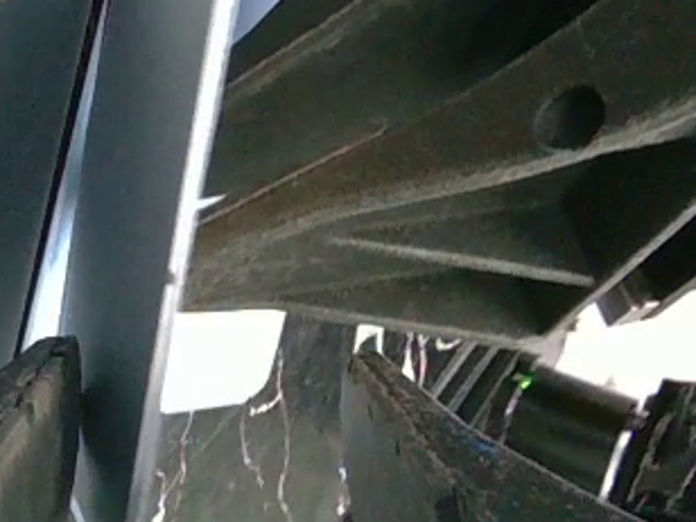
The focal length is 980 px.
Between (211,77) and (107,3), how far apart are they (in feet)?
0.139

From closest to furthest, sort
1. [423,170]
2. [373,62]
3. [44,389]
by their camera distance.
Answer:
[44,389] → [423,170] → [373,62]

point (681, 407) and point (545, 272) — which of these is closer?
point (545, 272)

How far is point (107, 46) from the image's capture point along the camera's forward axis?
151mm

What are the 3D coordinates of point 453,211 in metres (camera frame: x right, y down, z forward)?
(0.016, -0.008, 0.156)

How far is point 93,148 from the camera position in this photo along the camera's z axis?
0.155 m

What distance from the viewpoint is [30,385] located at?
0.115 meters

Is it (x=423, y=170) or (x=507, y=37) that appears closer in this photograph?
(x=423, y=170)

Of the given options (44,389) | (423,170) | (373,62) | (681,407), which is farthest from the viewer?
(681,407)

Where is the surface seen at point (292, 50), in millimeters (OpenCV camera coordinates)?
(-9, -32, 151)

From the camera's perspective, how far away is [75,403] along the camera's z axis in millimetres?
134

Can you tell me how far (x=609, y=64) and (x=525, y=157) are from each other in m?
0.015

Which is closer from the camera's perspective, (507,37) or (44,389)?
(44,389)

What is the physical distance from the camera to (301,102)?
0.520ft

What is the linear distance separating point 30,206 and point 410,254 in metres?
0.061

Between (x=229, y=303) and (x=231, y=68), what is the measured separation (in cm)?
3.8

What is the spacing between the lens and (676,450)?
0.449 metres

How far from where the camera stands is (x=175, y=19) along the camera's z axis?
12.8 centimetres

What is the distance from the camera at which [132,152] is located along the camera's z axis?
0.139 m

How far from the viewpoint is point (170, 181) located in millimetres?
126

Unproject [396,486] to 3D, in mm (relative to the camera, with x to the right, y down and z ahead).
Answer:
(5, 23, 101)

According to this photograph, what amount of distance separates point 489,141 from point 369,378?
0.116 feet

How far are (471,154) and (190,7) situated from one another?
4.2cm
